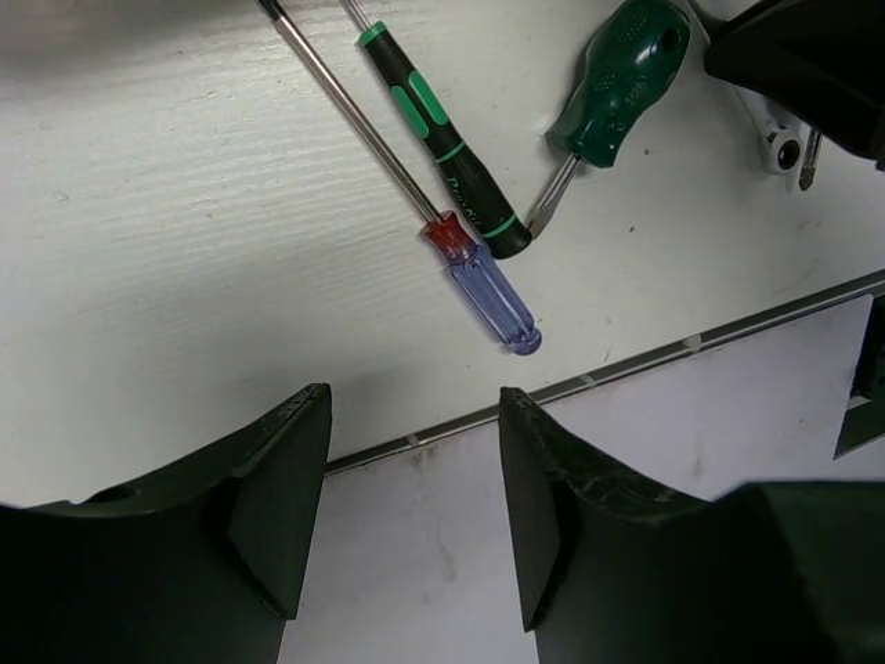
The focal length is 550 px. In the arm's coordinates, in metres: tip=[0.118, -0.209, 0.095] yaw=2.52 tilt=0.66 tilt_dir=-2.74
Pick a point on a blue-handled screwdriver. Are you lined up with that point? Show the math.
Blue-handled screwdriver: pixel (491, 298)
Where the gripper would land if it went straight down: (345, 316)
Gap right in the picture: about 0.059 m
Gap up in the picture: about 0.005 m
Picture right, in the arm's axes = (cos(yaw), sin(yaw)) = (cos(2.52), sin(2.52)) = (-0.813, 0.582)
Picture up, in the arm's axes = (-sin(yaw), cos(yaw)) = (-0.582, -0.813)
Move = gap right * picture right + gap up * picture up = 0.059 * (-0.813, 0.582) + 0.005 * (-0.582, -0.813) = (-0.051, 0.030) m
Target = tip + move = (0.118, -0.209) + (-0.051, 0.030) = (0.067, -0.179) m
Length of the move = sqrt((-0.051)^2 + 0.030^2) = 0.059 m
Lined up (within 0.02 m)? 0.059 >= 0.02, so no
